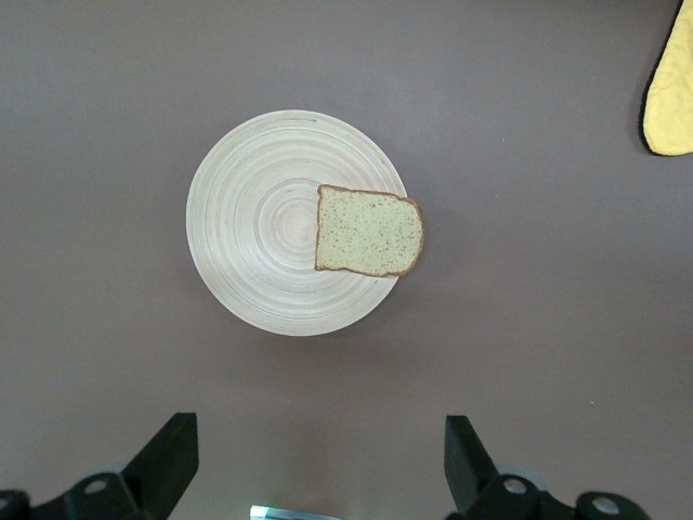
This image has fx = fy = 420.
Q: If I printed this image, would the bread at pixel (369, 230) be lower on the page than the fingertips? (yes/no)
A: no
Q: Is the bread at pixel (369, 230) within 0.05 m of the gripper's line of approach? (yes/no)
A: no
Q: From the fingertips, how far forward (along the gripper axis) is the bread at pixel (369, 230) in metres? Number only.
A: 0.388
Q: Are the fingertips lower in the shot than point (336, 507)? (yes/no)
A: no
